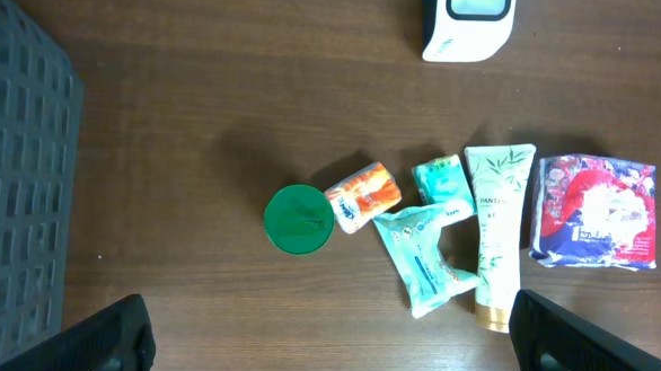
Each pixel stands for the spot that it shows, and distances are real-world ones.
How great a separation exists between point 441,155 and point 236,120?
9.78 inches

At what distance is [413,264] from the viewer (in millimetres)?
401

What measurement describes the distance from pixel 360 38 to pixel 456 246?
27.8cm

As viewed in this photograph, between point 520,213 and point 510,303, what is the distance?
0.10 m

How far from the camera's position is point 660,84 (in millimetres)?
489

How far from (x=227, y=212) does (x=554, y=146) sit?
417 millimetres

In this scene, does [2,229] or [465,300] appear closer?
[2,229]

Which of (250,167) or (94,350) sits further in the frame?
(250,167)

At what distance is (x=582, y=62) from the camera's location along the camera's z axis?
1.560 ft

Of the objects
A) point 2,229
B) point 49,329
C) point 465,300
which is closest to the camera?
point 2,229

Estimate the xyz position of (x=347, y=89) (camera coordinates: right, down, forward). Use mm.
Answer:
(21, -114, 436)

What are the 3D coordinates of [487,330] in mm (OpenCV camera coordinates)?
(194, 180, 448)

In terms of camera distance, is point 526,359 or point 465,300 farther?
point 465,300

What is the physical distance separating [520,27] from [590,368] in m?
0.51

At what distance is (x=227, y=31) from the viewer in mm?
421

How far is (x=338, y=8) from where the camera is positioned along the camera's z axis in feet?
1.44

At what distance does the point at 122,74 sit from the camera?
1.331 ft

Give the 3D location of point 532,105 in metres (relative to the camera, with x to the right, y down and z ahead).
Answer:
(0.260, -0.103, 0.465)

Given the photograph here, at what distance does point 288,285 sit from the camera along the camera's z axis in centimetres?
42.0

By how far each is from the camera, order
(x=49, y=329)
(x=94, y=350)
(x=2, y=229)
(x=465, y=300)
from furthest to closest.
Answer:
(x=465, y=300)
(x=49, y=329)
(x=2, y=229)
(x=94, y=350)

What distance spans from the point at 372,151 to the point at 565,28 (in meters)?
0.31

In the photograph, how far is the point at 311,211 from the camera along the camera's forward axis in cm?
34.1

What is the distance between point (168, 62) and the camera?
412 mm
